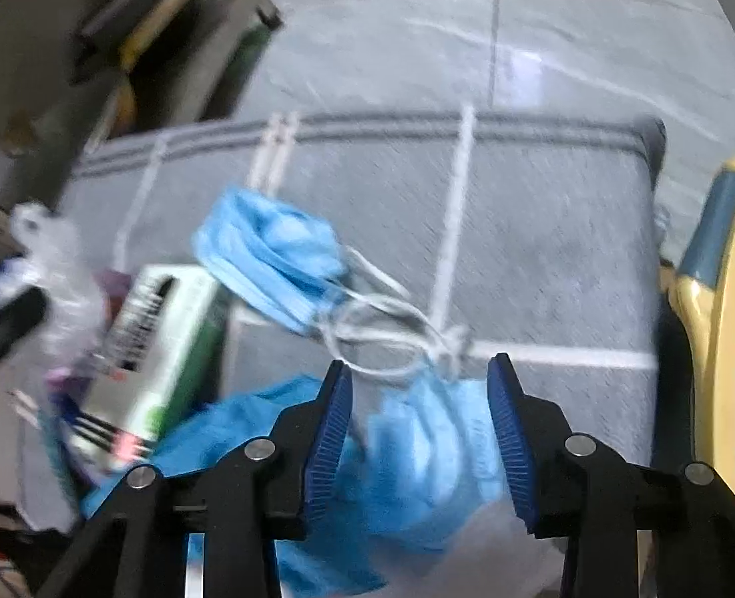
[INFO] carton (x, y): 161,355
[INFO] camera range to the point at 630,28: 44 centimeters
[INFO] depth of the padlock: not visible
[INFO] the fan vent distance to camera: not in the image
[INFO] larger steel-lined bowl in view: no
